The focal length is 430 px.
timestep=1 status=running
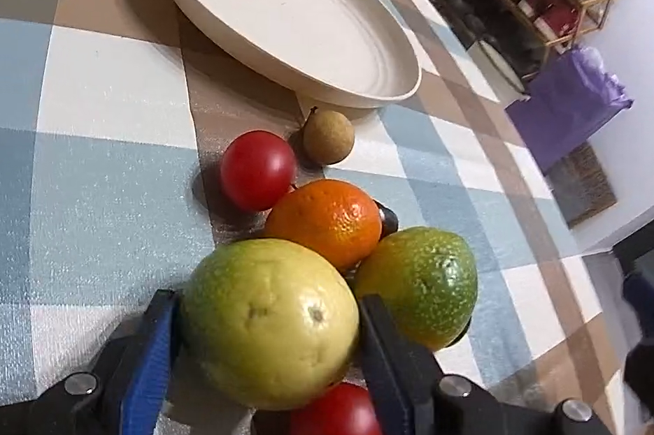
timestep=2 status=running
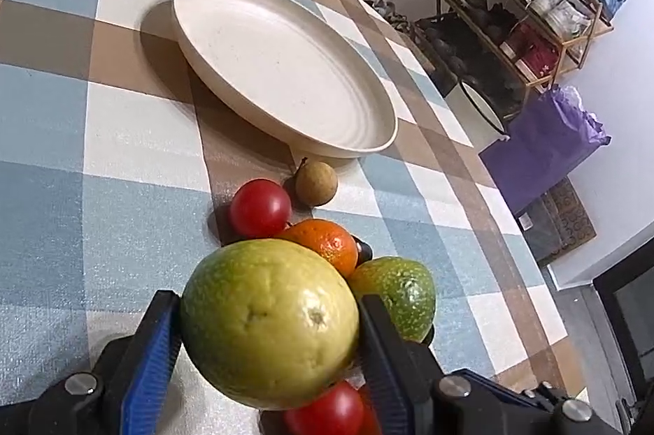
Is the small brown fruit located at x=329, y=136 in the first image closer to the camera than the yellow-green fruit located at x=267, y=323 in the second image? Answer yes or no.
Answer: no
